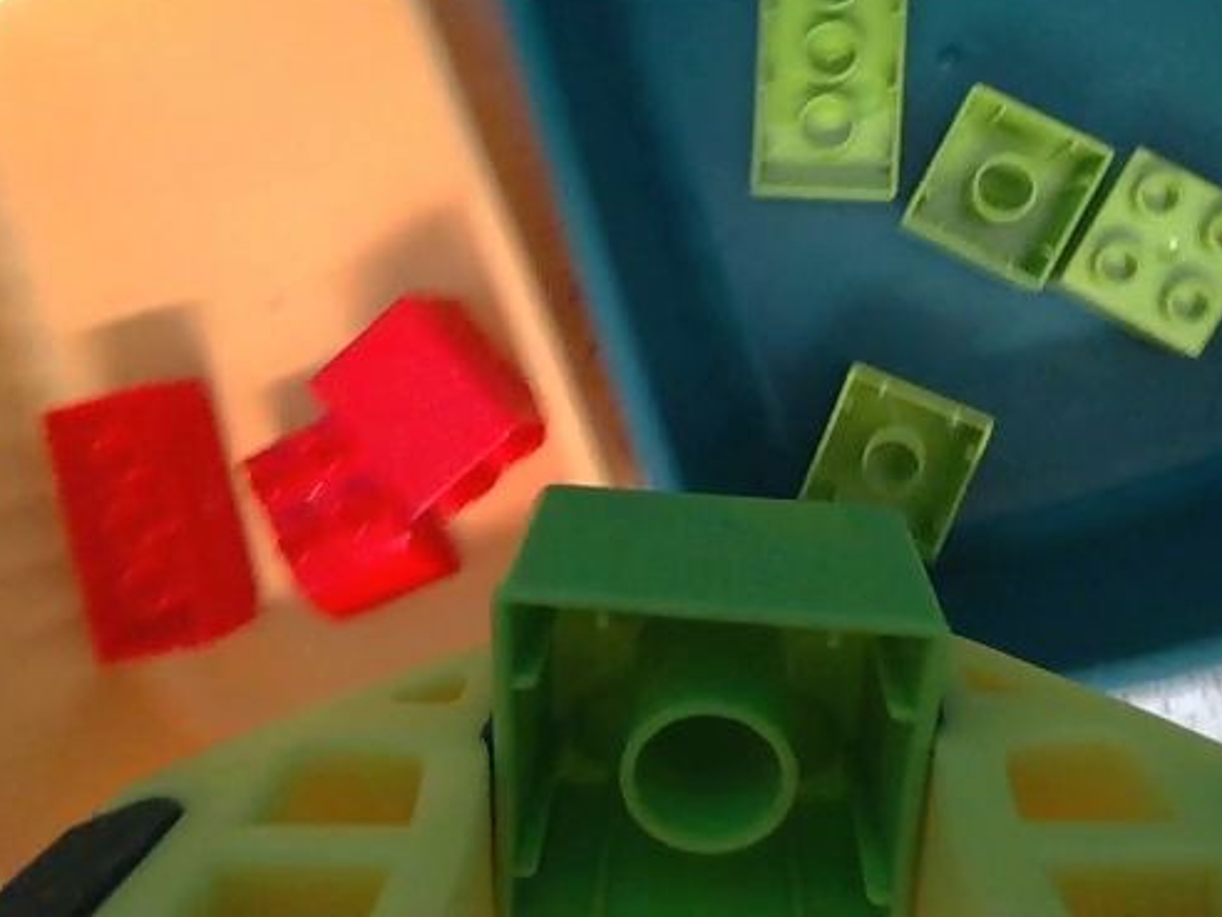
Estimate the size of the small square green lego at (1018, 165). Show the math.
Actual span ≈ 3.2 cm
Endpoints: (972, 259), (1044, 114)
Span in the image = √((1044 − 972)² + (259 − 114)²) = 162 px
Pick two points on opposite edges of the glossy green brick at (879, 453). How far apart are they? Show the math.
Actual span ≈ 3.1 cm
Endpoints: (826, 430), (965, 491)
Span in the image = √((965 − 826)² + (491 − 430)²) = 152 px
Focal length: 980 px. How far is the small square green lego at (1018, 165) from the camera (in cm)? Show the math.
Depth = focal length × actual span ÷ span in the image = 980 × 3.2 ÷ 162 = 19.4 cm
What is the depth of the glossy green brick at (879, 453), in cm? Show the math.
Depth = focal length × actual span ÷ span in the image = 980 × 3.1 ÷ 152 = 20.0 cm
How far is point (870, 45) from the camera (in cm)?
21.4
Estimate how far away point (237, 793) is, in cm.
6.4
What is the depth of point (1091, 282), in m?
0.201
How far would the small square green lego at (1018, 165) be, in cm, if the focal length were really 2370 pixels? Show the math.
Depth = focal length × actual span ÷ span in the image = 2370 × 3.2 ÷ 162 = 46.8 cm
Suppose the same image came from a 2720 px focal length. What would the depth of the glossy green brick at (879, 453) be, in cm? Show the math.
Depth = focal length × actual span ÷ span in the image = 2720 × 3.1 ÷ 152 = 55.5 cm
